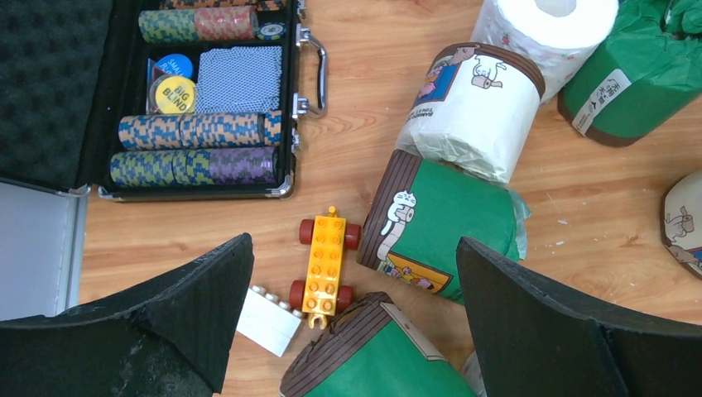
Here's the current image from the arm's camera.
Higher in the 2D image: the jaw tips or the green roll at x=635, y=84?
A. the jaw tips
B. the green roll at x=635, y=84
B.
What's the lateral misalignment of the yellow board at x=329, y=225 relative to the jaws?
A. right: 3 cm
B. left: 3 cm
B.
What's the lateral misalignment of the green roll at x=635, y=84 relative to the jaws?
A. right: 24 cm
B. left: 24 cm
A.
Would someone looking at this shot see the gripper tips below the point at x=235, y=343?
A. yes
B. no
B.
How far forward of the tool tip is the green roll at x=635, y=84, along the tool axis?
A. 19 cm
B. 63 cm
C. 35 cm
A.
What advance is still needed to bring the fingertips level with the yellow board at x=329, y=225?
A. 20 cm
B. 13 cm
B.
